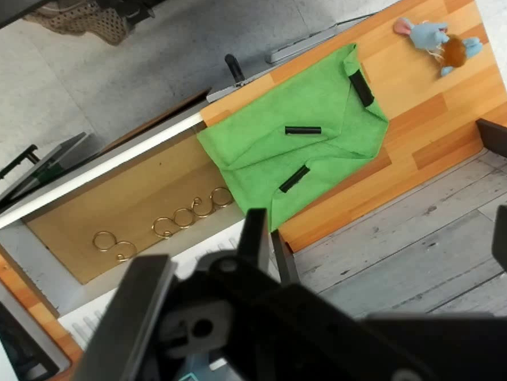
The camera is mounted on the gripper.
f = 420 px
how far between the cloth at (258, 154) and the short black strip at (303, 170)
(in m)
0.065

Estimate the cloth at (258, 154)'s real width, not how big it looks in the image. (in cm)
15.3

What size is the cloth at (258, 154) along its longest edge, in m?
0.220

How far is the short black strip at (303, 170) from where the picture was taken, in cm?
56.4

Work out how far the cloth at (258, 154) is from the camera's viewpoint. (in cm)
56.6

